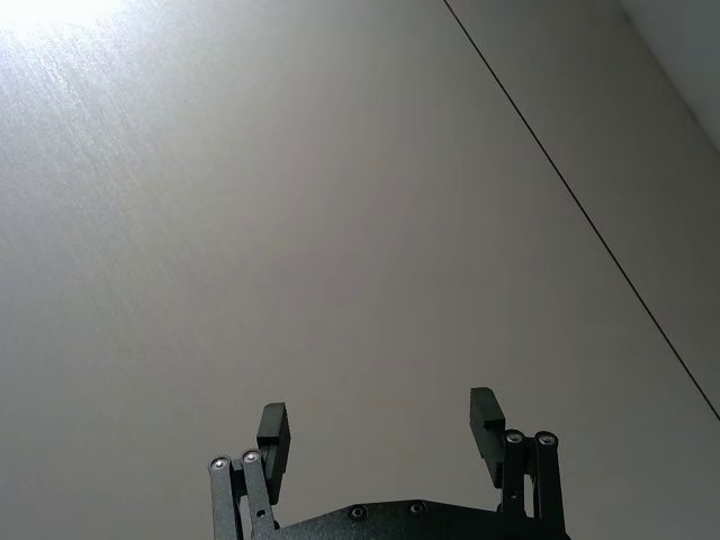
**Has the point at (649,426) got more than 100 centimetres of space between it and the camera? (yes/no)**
No

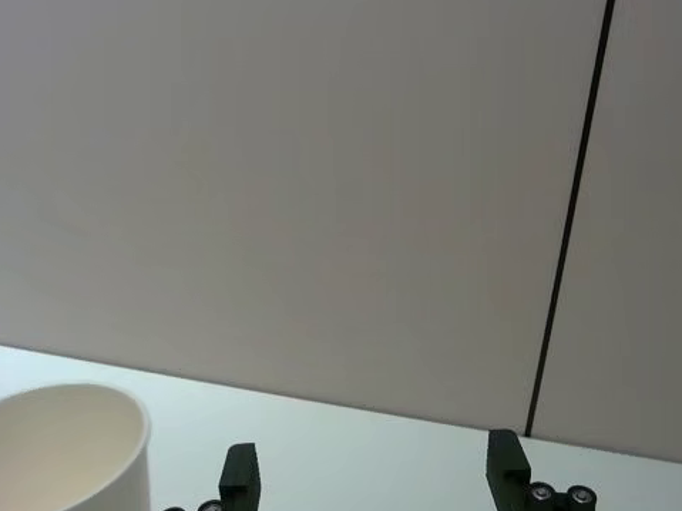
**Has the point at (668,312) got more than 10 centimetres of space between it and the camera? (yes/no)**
Yes

